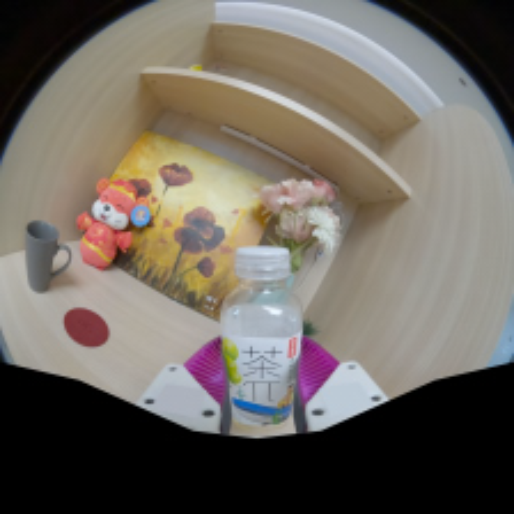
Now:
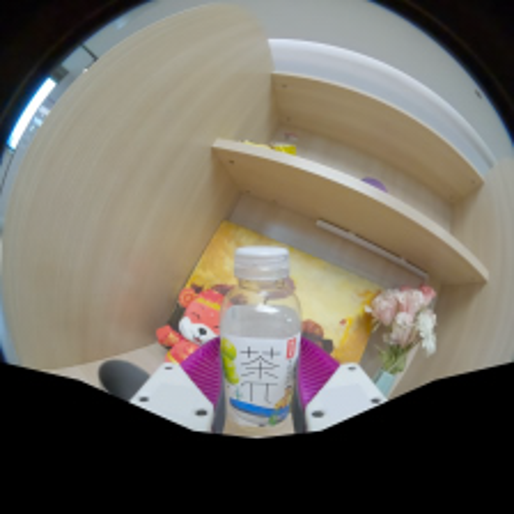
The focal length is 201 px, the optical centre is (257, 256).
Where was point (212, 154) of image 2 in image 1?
[140, 79]
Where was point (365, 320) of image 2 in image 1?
[260, 213]
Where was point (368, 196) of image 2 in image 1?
[248, 91]
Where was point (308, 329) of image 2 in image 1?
[201, 216]
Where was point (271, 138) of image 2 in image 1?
[203, 69]
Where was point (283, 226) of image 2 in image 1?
[194, 132]
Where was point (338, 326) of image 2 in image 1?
[230, 216]
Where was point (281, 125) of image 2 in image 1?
[215, 60]
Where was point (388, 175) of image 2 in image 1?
[308, 100]
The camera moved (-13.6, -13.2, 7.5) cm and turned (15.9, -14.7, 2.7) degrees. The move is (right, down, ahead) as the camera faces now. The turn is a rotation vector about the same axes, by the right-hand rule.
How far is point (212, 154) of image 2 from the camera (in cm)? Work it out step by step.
Same point in image 1: (140, 79)
Lens distortion: too large to triangulate
Depth: about 38.2 cm
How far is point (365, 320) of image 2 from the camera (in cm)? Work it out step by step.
Same point in image 1: (260, 213)
Lens distortion: too large to triangulate
Depth: about 43.9 cm
